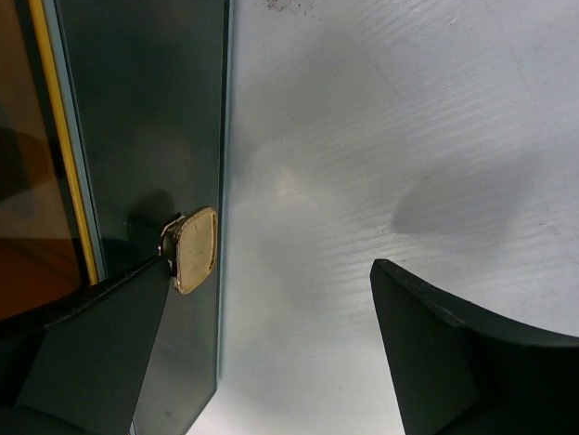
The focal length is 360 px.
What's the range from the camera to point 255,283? Measured from the camera, point 255,283 is 21.1 cm away.
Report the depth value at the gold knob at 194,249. From the lens, the gold knob at 194,249 is about 16.1 cm away.
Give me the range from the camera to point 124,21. Point 124,21 has a depth from the camera of 10.4 cm.
